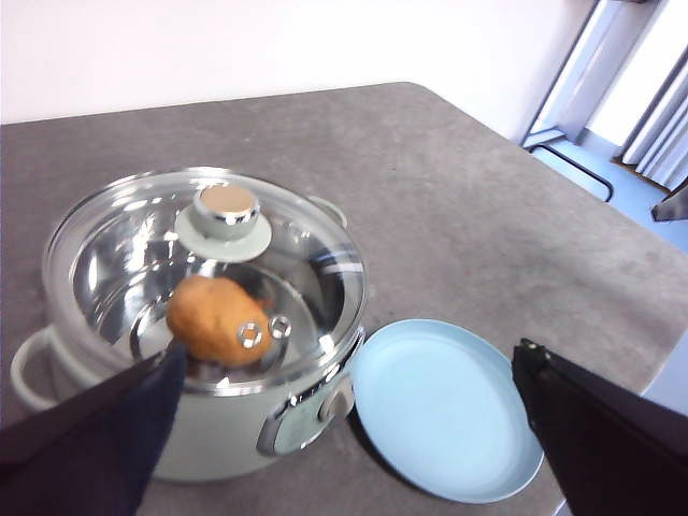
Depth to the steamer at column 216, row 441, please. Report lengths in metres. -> 0.333
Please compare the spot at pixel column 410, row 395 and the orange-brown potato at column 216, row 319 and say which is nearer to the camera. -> orange-brown potato at column 216, row 319
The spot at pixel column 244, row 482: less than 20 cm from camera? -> No.
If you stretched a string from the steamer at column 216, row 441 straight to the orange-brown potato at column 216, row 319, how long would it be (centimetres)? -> 9.1
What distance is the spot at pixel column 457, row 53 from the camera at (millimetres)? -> 1276
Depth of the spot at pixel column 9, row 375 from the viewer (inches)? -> 16.5
